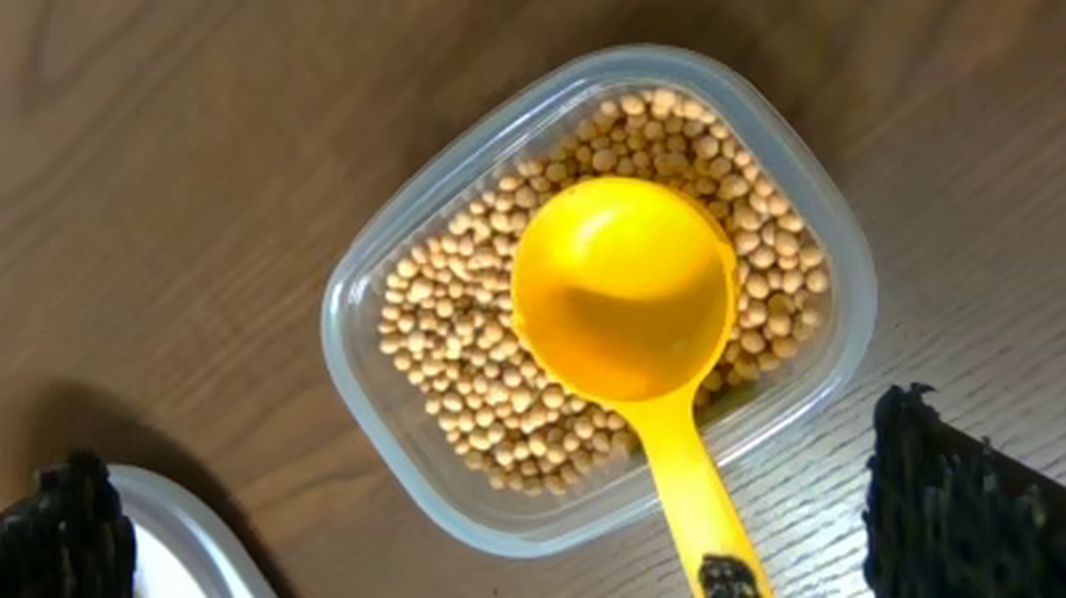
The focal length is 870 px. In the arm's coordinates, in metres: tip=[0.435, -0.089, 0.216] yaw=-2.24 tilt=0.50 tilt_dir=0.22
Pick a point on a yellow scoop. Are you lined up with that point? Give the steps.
Yellow scoop: at (626, 259)
Going straight down, the gripper lands at: (692, 268)
Gap right in the picture ≈ -0.020 m
Gap up in the picture ≈ 0.001 m
Picture right, in the arm's axes = (cos(yaw), sin(yaw)) = (cos(-2.24), sin(-2.24)) = (-0.620, -0.784)
Picture up, in the arm's axes = (-sin(yaw), cos(yaw)) = (0.784, -0.620)
Move = gap right × picture right + gap up × picture up = -0.020 × (-0.620, -0.784) + 0.001 × (0.784, -0.620) = (0.013, 0.015) m
Target = tip + move = (0.435, -0.089) + (0.013, 0.015) = (0.448, -0.074) m
Distance to move = √(0.013² + 0.015²) = 0.01985 m
Lined up (within 0.02 m)? 0.01985 < 0.02, so yes
